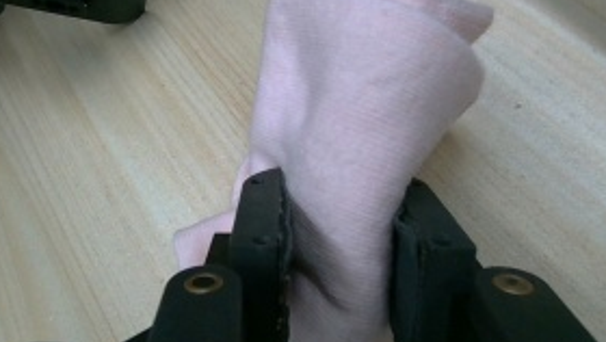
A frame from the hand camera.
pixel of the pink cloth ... x=369, y=85
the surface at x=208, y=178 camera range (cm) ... 13.7
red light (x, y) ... Not in frame.
